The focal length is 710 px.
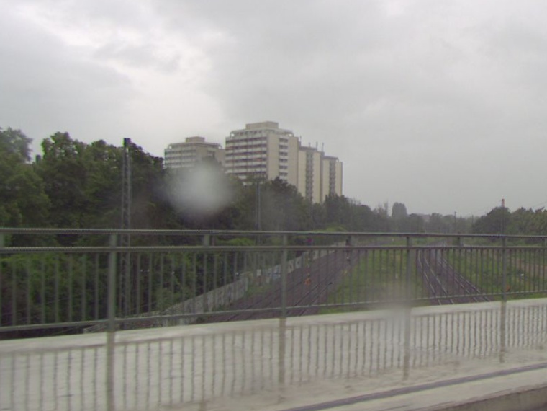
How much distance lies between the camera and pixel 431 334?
8574mm

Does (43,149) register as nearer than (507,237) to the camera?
No

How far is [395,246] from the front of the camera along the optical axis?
11147 mm

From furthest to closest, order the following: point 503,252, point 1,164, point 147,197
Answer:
point 1,164, point 147,197, point 503,252

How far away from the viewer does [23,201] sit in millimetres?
66861

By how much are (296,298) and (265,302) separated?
0.56 meters

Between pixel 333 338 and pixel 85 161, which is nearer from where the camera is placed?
pixel 333 338

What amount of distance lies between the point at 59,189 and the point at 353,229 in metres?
68.2

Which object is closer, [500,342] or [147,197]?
[500,342]

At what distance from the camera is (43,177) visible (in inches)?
2951

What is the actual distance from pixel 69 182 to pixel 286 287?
69.8 metres

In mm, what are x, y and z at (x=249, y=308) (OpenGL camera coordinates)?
(-295, -1355, -9807)

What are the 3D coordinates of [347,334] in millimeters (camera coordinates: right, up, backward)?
(915, -1506, -8585)

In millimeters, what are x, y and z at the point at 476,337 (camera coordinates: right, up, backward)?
(2465, -1530, -8346)

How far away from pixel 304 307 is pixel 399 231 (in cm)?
208

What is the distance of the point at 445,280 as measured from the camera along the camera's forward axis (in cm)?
1180

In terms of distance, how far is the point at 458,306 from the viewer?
11.4 m

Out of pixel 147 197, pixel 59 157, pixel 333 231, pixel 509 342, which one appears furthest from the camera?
pixel 59 157

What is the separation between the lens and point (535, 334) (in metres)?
8.56

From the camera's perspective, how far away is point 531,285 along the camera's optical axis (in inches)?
508

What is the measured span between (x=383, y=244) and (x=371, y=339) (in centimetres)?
301

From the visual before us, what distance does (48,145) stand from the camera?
76390 mm

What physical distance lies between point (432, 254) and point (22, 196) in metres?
60.3
